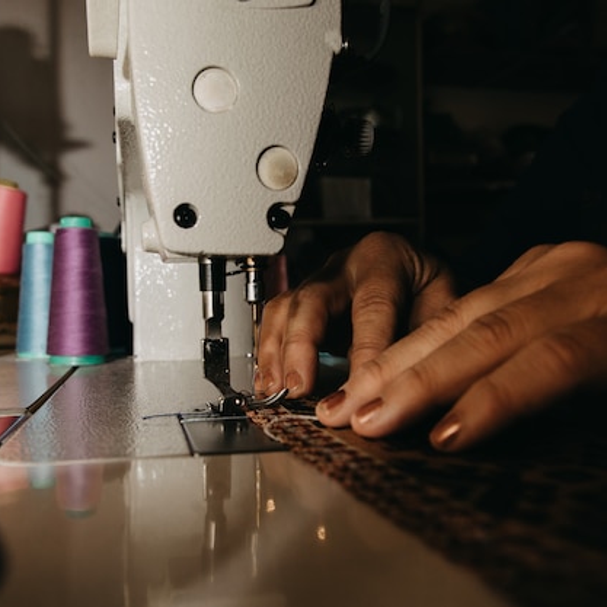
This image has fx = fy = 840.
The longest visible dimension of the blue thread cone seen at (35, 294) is 11.7 cm.
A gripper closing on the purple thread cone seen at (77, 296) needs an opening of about 4.4 cm.
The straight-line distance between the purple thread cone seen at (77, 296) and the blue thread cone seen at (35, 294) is 9.7 cm.
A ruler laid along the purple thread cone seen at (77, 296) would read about 12.3 cm.
